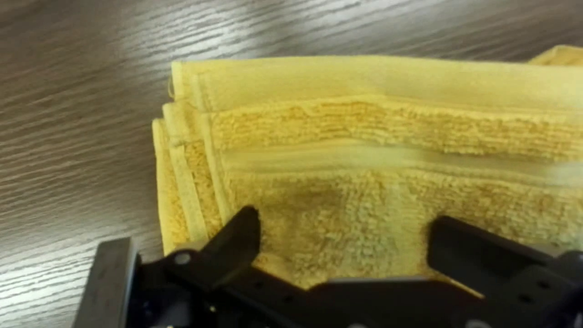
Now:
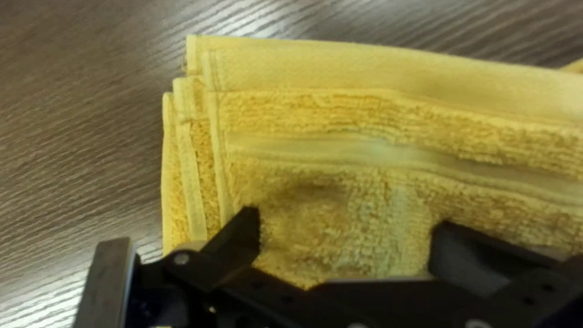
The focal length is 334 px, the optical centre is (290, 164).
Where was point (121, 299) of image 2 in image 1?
on the gripper
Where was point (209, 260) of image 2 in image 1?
on the gripper
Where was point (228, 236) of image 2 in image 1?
on the gripper
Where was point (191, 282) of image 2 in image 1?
on the gripper
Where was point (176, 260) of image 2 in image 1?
on the gripper
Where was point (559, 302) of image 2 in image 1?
on the gripper
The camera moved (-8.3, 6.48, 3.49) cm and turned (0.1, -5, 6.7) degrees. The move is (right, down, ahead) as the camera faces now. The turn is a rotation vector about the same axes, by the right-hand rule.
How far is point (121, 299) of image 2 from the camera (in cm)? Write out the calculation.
In image 1: it moves with the camera, so can't triangulate
Depth ≈ 8.2 cm
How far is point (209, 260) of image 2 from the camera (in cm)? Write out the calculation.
In image 1: it moves with the camera, so can't triangulate
Depth ≈ 10.1 cm
